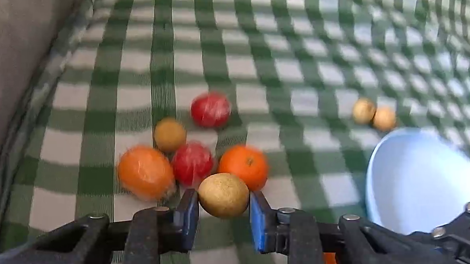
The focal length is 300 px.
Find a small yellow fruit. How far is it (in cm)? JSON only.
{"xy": [223, 194], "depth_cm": 14.3}
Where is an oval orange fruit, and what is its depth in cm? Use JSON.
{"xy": [247, 162], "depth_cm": 21.3}
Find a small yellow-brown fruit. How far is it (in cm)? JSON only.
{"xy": [364, 108], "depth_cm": 31.3}
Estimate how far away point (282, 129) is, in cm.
28.3
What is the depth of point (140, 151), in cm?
19.7
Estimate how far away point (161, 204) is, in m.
0.202
